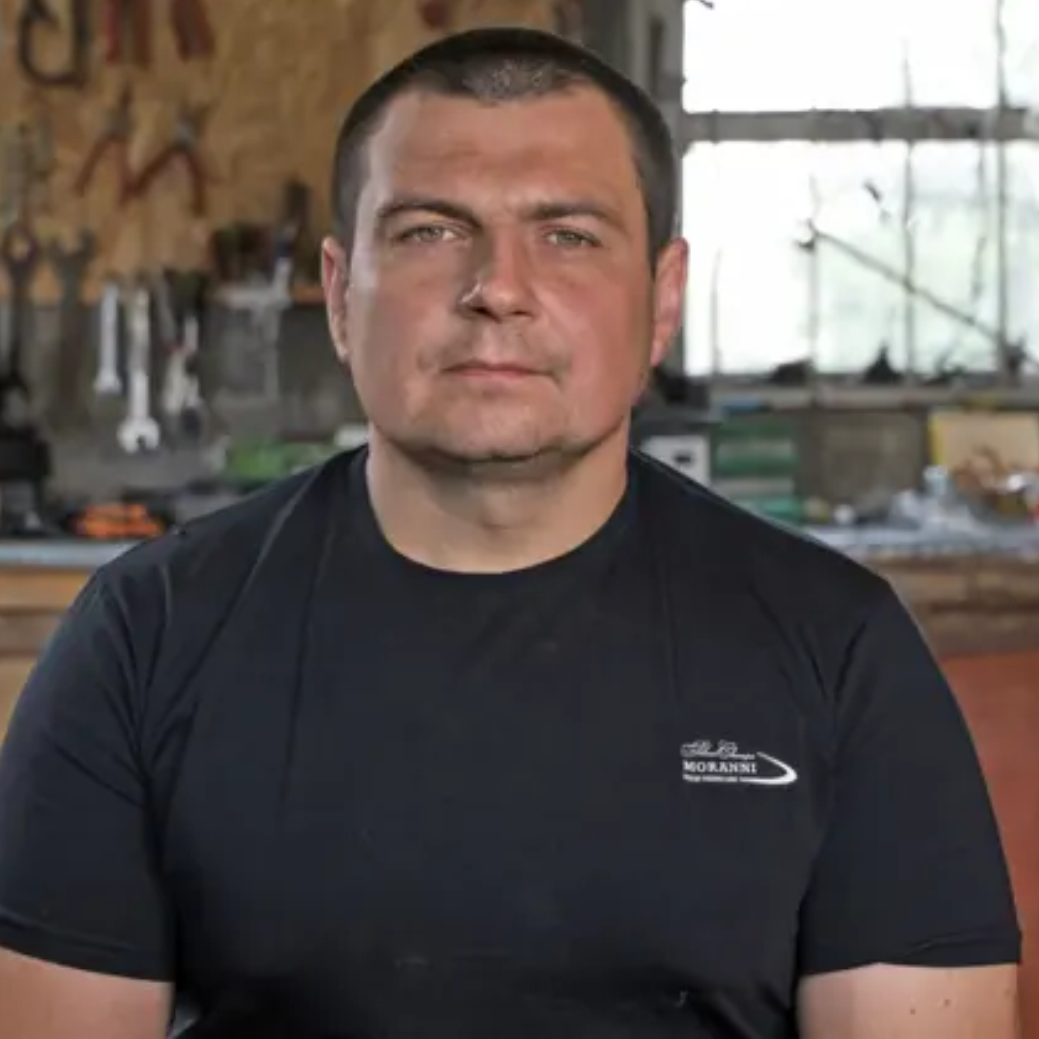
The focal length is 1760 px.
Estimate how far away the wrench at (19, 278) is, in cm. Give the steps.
Edges: (21, 221), (18, 425)
True span across the view ≈ 39.2 cm
Span in the image = √((21 − 18)² + (425 − 221)²) = 204 px
Depth = focal length × true span ÷ span in the image = 1760 × 39.2 ÷ 204 = 338.2 cm
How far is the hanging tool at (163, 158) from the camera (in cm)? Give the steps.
Edges: (197, 105), (197, 216)
True span across the view ≈ 21.1 cm
Span in the image = 216 − 105 = 111 px
Depth = focal length × true span ÷ span in the image = 1760 × 21.1 ÷ 111 = 334.6 cm
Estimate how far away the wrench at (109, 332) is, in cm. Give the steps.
Edges: (109, 282), (109, 395)
True span across the view ≈ 21.6 cm
Span in the image = 395 − 282 = 113 px
Depth = focal length × true span ÷ span in the image = 1760 × 21.6 ÷ 113 = 336.4 cm
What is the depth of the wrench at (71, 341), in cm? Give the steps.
Edges: (71, 245), (71, 424)
True span across the view ≈ 34.6 cm
Span in the image = 424 − 245 = 179 px
Depth = focal length × true span ÷ span in the image = 1760 × 34.6 ÷ 179 = 340.2 cm
